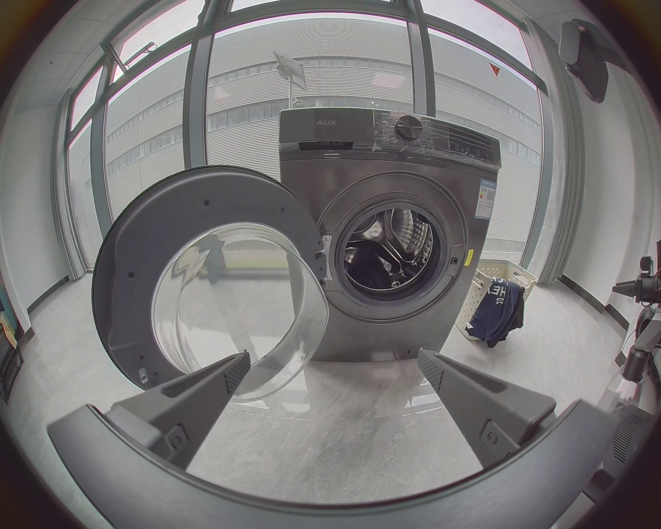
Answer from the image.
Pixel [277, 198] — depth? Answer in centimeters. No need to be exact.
29
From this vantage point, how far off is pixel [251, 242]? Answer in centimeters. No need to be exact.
26
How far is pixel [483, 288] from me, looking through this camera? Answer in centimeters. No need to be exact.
63
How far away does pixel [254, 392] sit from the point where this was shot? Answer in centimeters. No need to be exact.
25
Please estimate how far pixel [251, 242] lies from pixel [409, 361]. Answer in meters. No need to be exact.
0.75
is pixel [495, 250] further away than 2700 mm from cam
Nope
